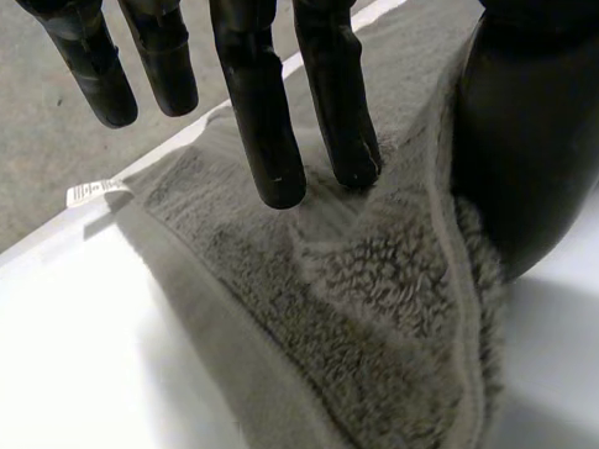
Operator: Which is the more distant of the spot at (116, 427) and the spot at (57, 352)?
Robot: The spot at (57, 352).
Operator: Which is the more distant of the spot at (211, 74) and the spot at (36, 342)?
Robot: The spot at (211, 74).
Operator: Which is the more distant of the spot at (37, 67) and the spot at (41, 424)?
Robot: The spot at (37, 67).
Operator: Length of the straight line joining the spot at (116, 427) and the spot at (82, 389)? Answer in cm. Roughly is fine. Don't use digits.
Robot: Four centimetres.
